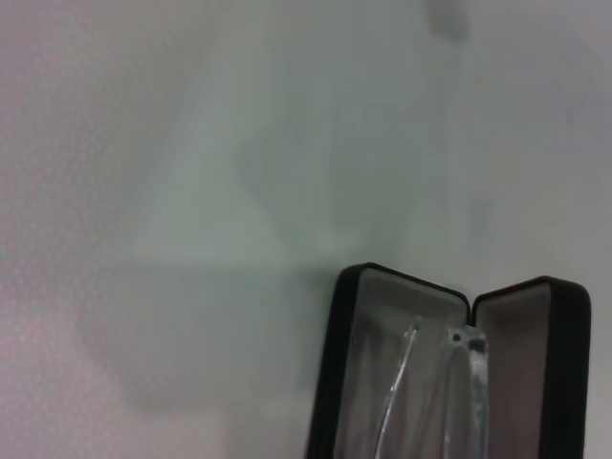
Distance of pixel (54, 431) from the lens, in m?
The camera is 0.171 m from pixel (54, 431).
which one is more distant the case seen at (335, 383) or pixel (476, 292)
The more distant is pixel (476, 292).
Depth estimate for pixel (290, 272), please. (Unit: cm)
About 22.6 cm.
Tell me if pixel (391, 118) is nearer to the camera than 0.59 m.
yes
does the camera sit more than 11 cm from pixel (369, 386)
yes
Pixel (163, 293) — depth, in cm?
Somewhere near 19.6 cm.
